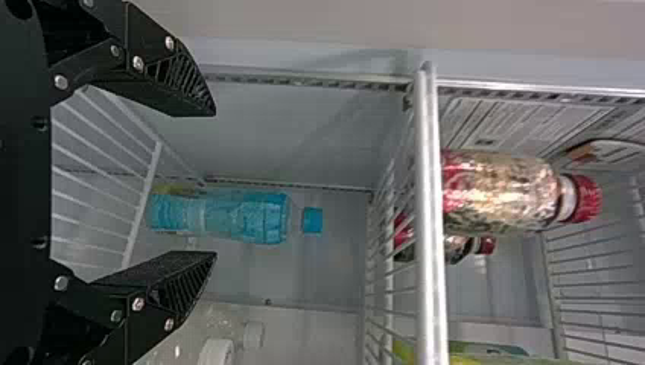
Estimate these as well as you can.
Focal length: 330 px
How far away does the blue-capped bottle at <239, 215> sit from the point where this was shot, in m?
0.372
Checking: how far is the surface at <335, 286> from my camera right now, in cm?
52.4
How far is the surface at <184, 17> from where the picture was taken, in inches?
9.0
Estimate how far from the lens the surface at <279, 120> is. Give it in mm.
348
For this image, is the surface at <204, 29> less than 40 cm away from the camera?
Yes
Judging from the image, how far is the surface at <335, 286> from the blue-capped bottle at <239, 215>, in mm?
229
